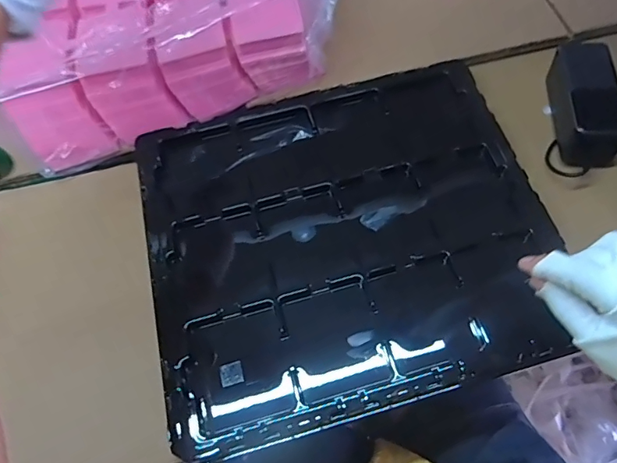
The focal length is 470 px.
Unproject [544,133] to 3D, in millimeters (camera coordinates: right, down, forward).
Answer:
(264, -109, 511)

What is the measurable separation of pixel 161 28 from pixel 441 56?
343 mm

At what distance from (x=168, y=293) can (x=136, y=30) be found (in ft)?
0.971

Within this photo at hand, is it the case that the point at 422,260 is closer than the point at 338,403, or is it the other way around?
the point at 338,403

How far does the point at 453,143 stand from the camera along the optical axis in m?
0.494

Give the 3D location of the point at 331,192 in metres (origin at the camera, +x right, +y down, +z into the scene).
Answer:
(0.026, -0.039, 0.480)

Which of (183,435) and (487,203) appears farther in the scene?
(487,203)

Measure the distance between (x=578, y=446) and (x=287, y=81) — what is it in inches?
30.49

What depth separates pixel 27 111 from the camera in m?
0.533

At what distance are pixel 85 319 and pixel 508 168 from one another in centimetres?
47.7

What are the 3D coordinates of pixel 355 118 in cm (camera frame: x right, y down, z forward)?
(5.4, -12.3, 52.6)

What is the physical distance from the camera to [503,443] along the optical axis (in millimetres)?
462

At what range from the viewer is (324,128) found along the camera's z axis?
1.721ft

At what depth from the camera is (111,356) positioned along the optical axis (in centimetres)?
54.3

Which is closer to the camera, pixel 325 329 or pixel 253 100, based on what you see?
pixel 325 329

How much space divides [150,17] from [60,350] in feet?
1.211

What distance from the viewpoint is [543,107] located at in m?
0.525

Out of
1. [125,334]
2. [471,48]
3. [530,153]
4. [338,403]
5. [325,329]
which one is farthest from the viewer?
[471,48]

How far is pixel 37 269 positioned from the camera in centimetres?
52.3

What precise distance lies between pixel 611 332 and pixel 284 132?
0.369 m

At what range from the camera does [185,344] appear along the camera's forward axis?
0.420 m

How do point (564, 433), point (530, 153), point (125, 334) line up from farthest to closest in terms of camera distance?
point (564, 433), point (125, 334), point (530, 153)

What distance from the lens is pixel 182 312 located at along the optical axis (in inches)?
17.13
